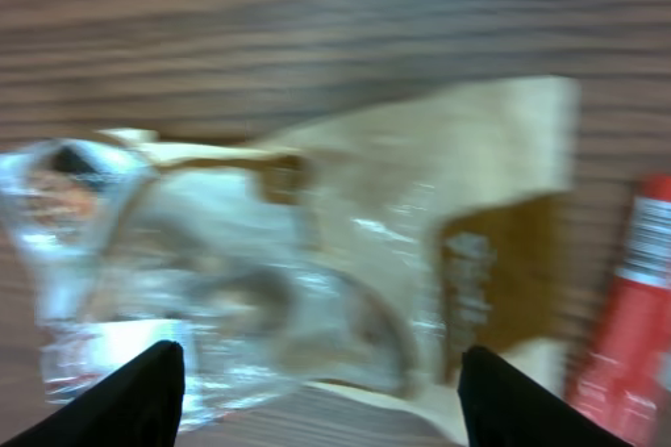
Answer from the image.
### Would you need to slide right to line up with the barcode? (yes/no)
Yes

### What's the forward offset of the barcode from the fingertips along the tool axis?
80 mm

